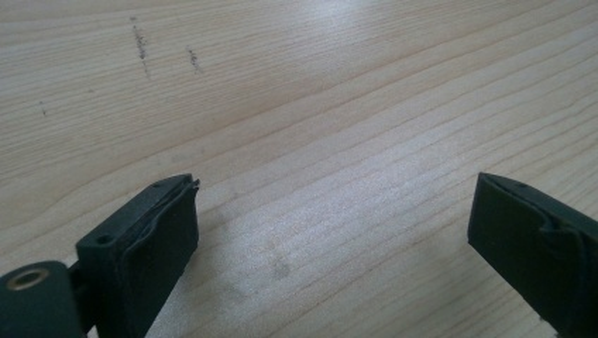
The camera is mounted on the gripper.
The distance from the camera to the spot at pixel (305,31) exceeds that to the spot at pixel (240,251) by 49 mm.
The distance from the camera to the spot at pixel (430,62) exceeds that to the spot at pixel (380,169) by 27 mm.
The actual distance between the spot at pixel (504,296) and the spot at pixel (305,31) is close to 139 mm.
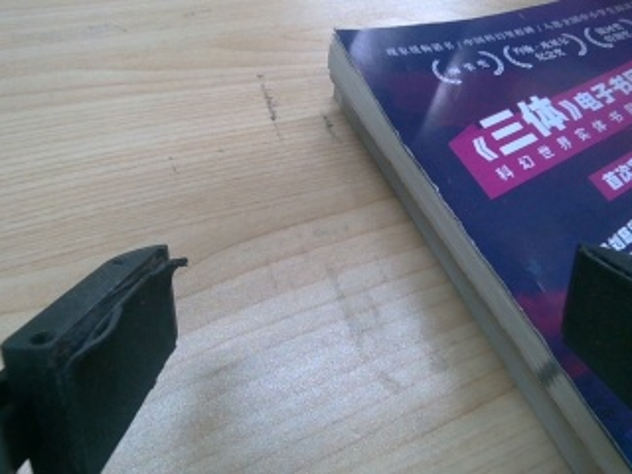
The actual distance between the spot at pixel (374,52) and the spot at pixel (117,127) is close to 103 mm.
